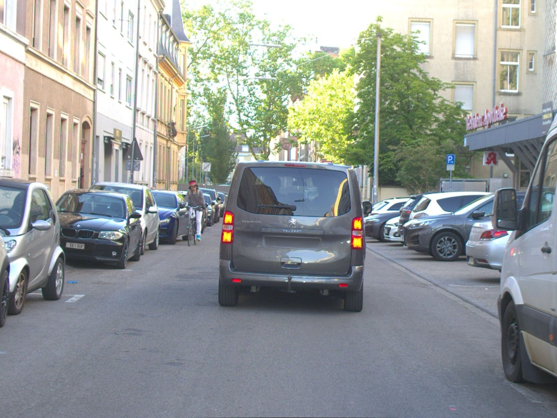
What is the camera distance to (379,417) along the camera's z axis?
26.0ft

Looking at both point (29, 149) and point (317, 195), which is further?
point (29, 149)

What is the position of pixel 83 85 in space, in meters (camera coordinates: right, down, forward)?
(-6.14, -3.84, 37.51)

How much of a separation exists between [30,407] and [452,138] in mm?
54067

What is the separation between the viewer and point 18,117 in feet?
95.1

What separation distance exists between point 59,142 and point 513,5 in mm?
39295

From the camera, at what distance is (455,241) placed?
28.0m

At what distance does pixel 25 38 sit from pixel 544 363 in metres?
22.1

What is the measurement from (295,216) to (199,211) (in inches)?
731

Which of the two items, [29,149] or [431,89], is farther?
[431,89]

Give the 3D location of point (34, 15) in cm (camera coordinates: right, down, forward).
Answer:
(-612, -482, 2992)

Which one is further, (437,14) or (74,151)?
(437,14)

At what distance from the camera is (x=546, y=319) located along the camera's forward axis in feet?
29.7

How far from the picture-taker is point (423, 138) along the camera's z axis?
6011 centimetres

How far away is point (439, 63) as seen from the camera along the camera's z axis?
6711 cm

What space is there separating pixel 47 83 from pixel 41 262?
60.5 feet

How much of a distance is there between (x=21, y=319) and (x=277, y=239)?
3.10m

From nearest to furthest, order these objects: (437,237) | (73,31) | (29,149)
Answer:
1. (437,237)
2. (29,149)
3. (73,31)

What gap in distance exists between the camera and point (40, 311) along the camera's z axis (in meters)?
14.1

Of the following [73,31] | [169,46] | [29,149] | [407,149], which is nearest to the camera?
[29,149]

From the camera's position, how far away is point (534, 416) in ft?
27.1

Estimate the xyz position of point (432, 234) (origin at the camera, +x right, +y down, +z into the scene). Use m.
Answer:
(3.61, 0.60, 28.05)

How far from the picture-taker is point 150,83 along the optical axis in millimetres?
56847
